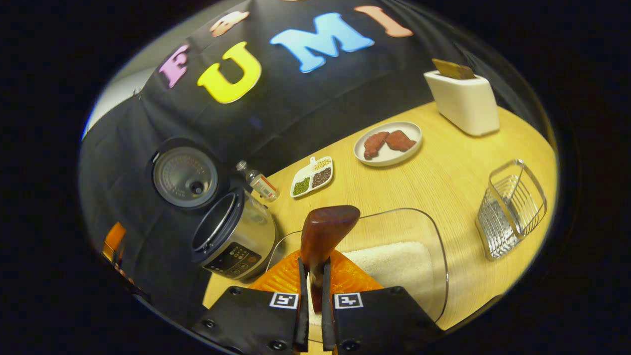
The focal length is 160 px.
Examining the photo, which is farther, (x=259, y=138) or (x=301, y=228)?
(x=259, y=138)

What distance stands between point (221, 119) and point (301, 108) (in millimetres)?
419

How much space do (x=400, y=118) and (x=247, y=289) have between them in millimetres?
681

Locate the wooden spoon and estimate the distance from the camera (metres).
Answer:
(322, 236), 0.084 metres

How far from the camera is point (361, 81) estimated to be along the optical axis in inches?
21.78

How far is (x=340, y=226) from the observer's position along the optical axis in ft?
0.268

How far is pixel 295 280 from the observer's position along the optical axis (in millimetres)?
83

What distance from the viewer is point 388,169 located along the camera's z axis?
14.69 inches

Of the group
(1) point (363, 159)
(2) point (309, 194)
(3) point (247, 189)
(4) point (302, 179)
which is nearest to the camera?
(1) point (363, 159)

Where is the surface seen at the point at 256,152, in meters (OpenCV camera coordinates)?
(-0.301, -0.149, 0.783)

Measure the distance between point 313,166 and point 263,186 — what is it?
20.3cm

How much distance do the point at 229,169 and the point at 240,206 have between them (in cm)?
65.5

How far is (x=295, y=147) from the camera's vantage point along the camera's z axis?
76.6cm

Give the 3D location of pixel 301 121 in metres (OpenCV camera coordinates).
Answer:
(-0.061, -0.288, 0.686)

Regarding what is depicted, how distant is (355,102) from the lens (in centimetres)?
61.7

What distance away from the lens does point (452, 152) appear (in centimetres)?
27.2

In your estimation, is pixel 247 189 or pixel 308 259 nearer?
pixel 308 259

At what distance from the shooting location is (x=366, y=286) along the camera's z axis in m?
0.075
